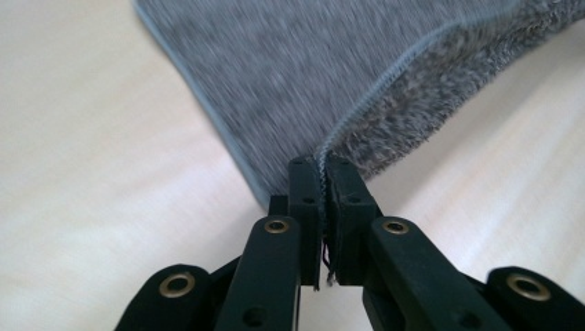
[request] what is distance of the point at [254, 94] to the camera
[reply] 19.4 cm.
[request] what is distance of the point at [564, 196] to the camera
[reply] 16.6 cm.
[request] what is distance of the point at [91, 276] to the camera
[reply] 15.0 cm.
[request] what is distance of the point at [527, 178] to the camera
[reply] 17.2 cm.
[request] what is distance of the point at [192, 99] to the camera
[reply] 20.1 cm.
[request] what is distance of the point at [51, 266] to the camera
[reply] 15.2 cm.
